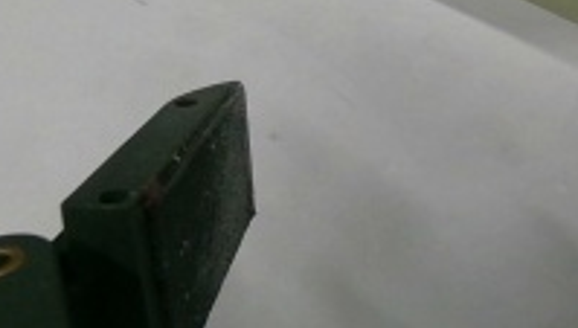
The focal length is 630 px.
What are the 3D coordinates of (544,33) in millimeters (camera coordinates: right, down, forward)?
(59, -30, 136)

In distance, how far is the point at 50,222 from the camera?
0.139 metres

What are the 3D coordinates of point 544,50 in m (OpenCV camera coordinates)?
(0.058, -0.025, 0.134)

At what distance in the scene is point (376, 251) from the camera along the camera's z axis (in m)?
0.123

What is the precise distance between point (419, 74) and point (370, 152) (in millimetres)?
22

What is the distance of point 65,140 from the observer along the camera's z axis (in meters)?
0.148

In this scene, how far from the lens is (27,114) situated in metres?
0.153

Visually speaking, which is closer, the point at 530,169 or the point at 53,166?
the point at 530,169

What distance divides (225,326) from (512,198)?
0.195ft

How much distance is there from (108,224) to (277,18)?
0.309 feet

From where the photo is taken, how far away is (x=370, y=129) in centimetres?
13.4

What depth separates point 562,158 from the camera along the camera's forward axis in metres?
0.123

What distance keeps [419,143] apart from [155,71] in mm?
64

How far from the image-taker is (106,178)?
7.4 centimetres

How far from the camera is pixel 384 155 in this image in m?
0.131

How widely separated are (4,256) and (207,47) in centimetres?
9.0

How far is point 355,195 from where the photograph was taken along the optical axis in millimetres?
128

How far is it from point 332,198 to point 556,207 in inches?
1.76

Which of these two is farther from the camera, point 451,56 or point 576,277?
point 451,56

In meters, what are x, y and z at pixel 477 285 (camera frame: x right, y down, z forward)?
(0.035, 0.023, 0.115)
